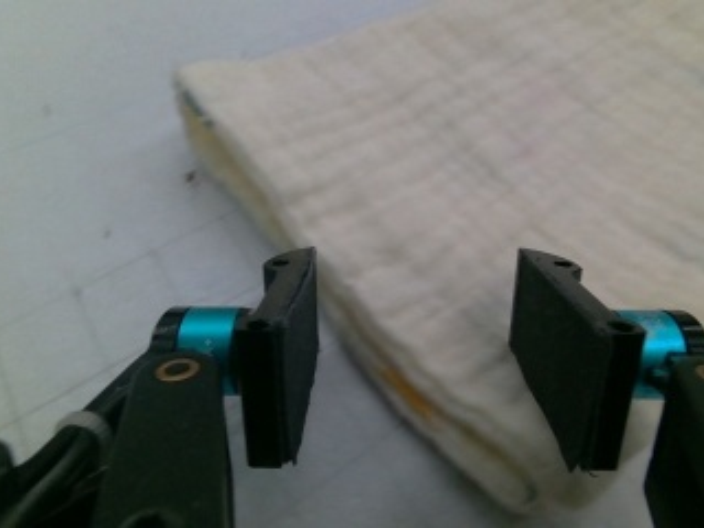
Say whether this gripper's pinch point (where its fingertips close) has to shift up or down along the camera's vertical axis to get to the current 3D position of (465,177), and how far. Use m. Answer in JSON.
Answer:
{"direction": "up", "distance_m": 0.033}

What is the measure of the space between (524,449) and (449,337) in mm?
24

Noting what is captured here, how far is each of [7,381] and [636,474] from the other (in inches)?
5.19

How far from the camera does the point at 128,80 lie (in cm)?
16.3

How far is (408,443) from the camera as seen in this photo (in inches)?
4.01

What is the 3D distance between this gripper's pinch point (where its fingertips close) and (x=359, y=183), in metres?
0.04

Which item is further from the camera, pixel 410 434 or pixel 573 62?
pixel 573 62

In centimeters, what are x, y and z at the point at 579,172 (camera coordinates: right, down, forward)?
(7.0, -2.8, 14.3)

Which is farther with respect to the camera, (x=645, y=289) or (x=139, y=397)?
(x=645, y=289)

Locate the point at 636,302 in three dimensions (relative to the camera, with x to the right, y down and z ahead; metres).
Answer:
(0.065, 0.009, 0.106)

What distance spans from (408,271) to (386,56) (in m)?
0.08

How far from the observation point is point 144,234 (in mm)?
130

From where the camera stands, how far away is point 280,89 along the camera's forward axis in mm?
143

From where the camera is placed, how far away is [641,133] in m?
0.15

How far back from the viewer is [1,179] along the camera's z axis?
14.0cm

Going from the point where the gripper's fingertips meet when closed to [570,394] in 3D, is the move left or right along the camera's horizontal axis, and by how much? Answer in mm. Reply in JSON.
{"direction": "right", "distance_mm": 21}

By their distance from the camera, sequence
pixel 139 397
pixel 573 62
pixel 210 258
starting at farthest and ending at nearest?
pixel 573 62 → pixel 210 258 → pixel 139 397

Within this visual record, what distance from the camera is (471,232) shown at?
0.13 meters

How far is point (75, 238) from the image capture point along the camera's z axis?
5.09 inches

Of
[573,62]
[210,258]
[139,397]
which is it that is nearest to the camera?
[139,397]

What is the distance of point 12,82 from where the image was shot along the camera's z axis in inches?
6.39

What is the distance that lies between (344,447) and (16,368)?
0.251 ft

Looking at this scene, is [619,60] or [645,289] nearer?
[645,289]

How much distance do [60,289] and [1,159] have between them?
54mm

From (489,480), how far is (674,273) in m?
0.08

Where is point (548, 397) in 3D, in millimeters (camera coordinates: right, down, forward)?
(34, 23, 80)

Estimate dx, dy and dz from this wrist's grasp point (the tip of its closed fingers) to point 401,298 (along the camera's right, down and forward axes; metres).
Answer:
(-0.002, 0.001, 0.001)
